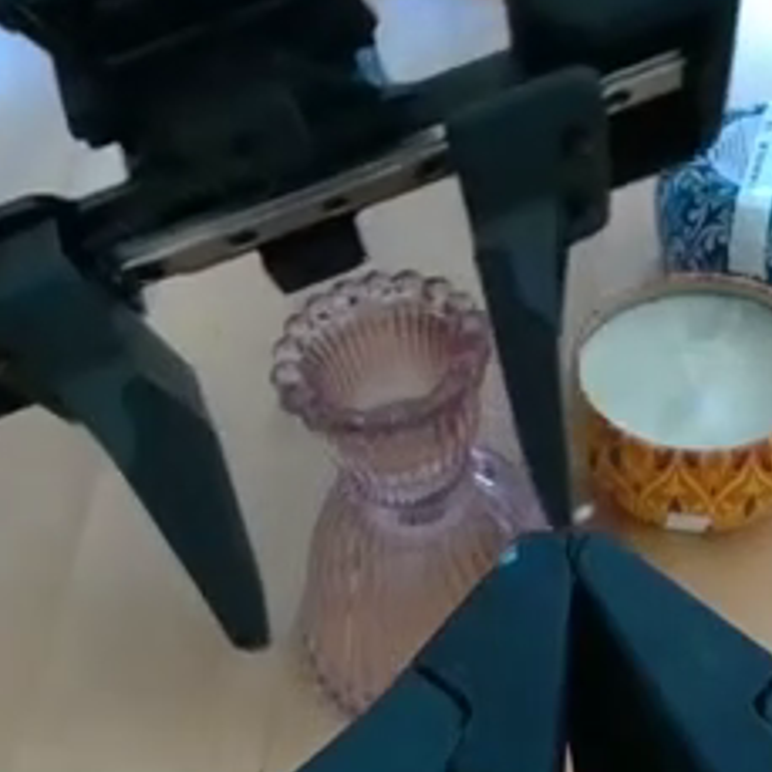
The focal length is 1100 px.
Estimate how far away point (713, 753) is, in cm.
6.3
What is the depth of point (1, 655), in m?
0.265
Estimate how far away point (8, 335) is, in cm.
19.6
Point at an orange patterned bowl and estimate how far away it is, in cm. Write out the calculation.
Position in the image: (702, 379)
Endpoints: (702, 278), (702, 530)
Apparent span = 530 − 278 = 252 px
Real span ≈ 6.4 cm
Distance = focal length × real span ÷ apparent span = 1100 × 6.4 ÷ 252 = 27.9 cm
